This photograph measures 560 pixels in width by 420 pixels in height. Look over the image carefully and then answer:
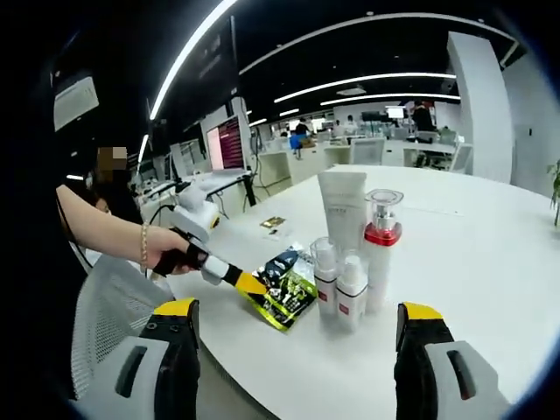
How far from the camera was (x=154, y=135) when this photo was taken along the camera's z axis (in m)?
1.190

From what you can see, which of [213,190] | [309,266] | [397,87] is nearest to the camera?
[309,266]

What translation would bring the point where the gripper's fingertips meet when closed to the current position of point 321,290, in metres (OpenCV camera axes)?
(0.026, 0.031, 0.079)

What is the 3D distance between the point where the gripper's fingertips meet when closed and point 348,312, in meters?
0.092

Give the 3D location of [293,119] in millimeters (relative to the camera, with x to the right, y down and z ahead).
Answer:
(85, -3034, 5099)

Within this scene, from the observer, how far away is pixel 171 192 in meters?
1.540

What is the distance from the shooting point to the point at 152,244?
208 millimetres

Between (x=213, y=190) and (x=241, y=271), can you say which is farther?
(x=213, y=190)

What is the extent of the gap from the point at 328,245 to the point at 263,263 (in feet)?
0.733

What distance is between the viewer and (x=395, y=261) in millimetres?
302

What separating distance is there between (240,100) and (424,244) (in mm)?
5175

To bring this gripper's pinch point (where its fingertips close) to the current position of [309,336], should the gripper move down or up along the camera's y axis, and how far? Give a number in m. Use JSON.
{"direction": "down", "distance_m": 0.104}

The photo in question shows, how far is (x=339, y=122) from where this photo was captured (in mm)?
4900

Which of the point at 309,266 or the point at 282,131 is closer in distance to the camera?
the point at 309,266

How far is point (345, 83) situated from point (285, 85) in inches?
64.61

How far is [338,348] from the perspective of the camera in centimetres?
18.4

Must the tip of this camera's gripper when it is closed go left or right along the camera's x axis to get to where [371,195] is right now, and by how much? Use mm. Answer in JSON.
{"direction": "right", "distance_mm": 73}

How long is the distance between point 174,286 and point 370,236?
41.6 cm

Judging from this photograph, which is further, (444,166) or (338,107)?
(338,107)

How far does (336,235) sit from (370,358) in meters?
0.166

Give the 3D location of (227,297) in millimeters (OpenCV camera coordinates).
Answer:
(-118, 147, 305)

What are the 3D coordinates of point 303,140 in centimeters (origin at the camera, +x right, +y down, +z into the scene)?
(21.0, -131.6, 293.0)

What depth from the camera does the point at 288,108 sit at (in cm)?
497.9

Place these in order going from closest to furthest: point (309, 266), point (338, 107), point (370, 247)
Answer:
point (370, 247) < point (309, 266) < point (338, 107)

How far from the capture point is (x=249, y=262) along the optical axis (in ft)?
1.292

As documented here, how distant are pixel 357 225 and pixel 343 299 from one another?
8.5 cm

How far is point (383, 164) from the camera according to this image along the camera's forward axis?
2004 millimetres
